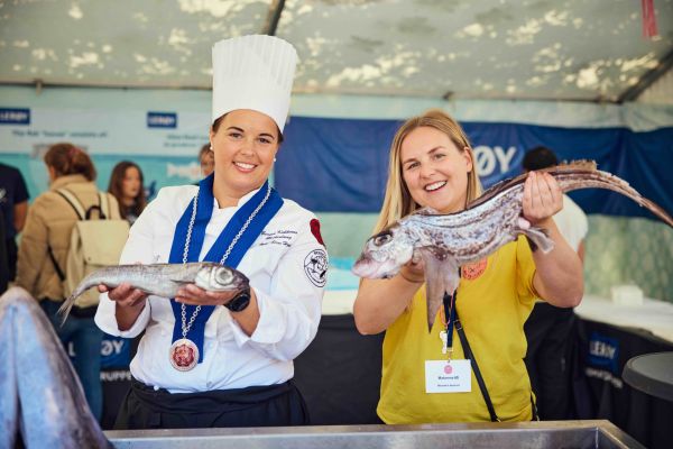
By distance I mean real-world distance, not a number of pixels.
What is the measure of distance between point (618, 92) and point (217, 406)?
582 cm

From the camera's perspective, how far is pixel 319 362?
4070mm

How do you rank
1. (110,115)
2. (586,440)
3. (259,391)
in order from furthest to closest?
(110,115), (259,391), (586,440)

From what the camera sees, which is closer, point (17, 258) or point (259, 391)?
point (259, 391)

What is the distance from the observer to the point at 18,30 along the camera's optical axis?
505cm

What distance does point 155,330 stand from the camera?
1.92 m

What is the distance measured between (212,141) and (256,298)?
1.97 feet

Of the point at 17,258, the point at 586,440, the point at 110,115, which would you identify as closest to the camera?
the point at 586,440

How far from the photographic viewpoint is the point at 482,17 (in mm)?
5102

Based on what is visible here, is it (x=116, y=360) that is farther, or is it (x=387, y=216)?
(x=116, y=360)

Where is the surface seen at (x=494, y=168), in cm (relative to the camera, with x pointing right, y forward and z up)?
(159, 651, 56)

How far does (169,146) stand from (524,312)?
4.76 meters

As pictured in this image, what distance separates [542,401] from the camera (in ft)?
14.1

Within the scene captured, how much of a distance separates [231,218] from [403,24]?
12.1 ft

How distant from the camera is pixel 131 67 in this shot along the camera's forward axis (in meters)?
5.65

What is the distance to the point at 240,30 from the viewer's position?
16.9 ft

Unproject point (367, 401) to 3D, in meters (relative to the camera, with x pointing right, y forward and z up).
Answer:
(0.20, 4.11, -1.12)

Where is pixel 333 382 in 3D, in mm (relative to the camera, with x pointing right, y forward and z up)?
(-18, 4086, -999)

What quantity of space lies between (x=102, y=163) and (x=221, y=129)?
14.2ft

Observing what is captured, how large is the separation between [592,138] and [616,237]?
1.04 metres

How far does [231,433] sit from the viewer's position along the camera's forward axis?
1.53 m

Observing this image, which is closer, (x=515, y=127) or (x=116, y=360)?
(x=116, y=360)

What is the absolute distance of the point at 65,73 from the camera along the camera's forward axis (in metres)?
5.68
